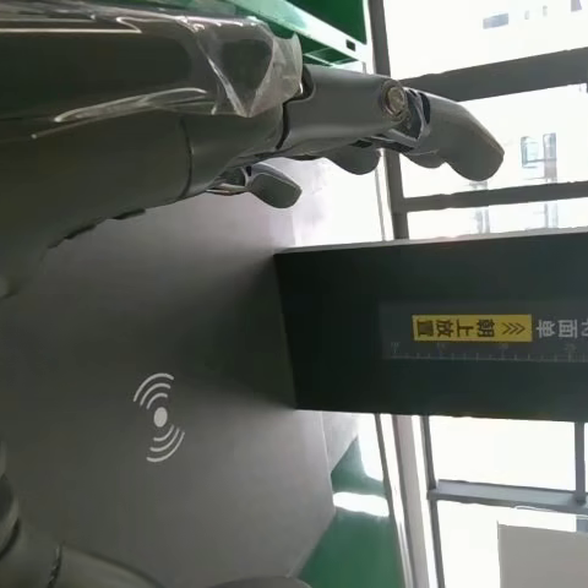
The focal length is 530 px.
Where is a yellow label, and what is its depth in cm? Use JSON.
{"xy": [435, 327], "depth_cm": 40.6}
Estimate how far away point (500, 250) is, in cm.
38.3
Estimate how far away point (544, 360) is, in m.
0.387
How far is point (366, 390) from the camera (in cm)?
43.9
